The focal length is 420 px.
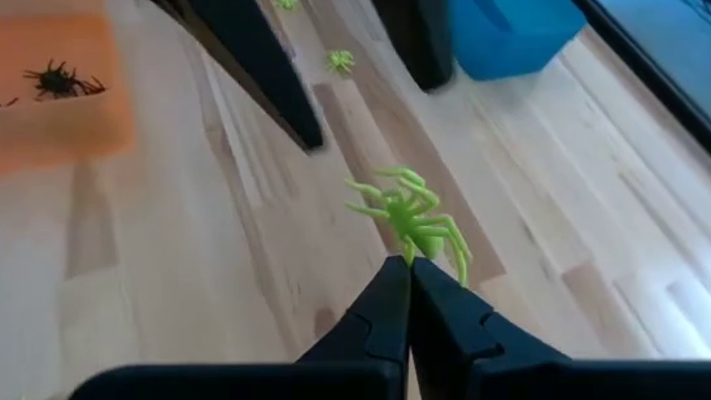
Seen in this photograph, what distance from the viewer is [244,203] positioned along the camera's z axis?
1.082ft

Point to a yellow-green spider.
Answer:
(406,218)

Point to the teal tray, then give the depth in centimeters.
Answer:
[519,21], 50.7 centimeters

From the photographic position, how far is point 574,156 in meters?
0.42

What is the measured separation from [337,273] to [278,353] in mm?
70

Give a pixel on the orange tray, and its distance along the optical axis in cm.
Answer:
(39, 112), 27.0 cm

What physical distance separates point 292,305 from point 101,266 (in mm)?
130

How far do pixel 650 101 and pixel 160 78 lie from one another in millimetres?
542

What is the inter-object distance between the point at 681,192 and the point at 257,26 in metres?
0.49

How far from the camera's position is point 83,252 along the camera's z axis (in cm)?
29.0

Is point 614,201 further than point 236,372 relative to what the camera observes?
Yes

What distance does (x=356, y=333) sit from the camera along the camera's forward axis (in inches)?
2.59

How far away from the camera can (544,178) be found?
0.40m

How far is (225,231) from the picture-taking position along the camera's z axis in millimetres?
315

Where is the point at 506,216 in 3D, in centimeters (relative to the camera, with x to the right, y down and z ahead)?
(13.4, 1.4, 36.6)

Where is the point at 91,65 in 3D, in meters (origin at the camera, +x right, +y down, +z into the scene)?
(-0.225, -0.115, 0.367)

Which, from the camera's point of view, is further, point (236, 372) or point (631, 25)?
point (631, 25)

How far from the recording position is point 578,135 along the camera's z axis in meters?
0.44

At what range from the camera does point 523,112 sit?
0.44 metres

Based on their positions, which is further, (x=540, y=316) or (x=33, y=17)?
(x=33, y=17)
